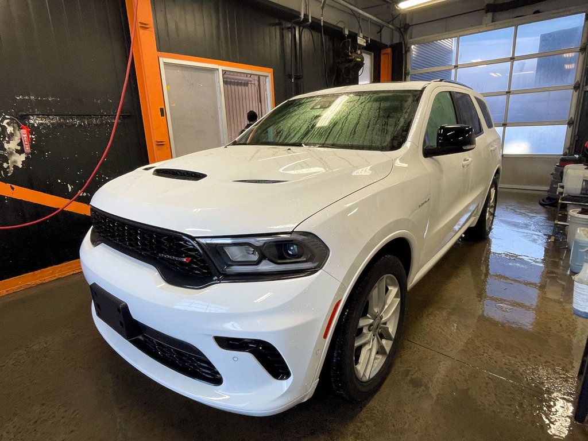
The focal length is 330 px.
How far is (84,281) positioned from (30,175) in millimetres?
1127

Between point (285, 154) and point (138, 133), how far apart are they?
9.49 feet

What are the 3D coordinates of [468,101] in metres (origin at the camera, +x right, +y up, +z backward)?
(1.60, 1.09, -3.06)

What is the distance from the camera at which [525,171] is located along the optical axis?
739cm

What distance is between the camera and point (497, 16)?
24.2ft

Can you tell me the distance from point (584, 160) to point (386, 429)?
16.6 feet

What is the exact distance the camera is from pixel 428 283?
2.82m

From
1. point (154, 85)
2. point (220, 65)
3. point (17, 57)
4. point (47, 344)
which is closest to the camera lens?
point (47, 344)

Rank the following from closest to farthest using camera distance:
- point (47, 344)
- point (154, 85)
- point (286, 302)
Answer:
point (286, 302) < point (47, 344) < point (154, 85)

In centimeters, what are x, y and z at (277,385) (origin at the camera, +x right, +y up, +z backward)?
(-6, -56, -113)

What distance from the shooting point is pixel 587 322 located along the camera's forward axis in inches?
87.6

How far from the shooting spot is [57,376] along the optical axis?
1905 millimetres

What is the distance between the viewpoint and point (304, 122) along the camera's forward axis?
2.34 m

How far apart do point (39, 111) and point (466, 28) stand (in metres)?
8.61

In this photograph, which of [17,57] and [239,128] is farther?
[239,128]

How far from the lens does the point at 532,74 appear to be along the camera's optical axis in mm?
7230

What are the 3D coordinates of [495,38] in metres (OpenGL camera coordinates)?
(4.54, 4.08, -7.51)

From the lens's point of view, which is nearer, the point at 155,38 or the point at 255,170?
the point at 255,170

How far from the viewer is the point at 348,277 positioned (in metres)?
1.21

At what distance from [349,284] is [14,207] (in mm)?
3396

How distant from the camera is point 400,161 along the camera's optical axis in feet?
5.63

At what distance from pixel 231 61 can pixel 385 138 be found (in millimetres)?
3938
